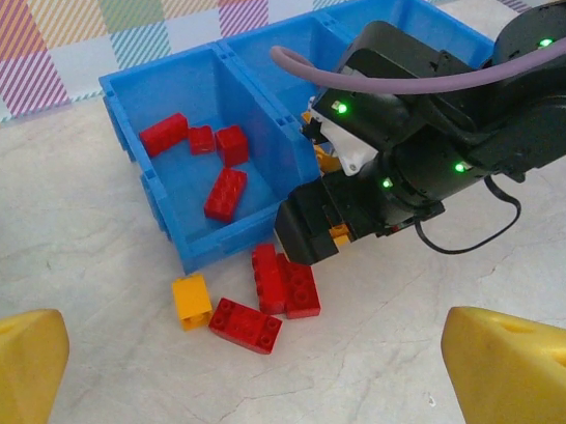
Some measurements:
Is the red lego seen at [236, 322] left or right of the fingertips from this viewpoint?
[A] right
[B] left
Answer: B
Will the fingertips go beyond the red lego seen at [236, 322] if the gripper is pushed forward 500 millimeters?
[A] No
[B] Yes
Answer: B
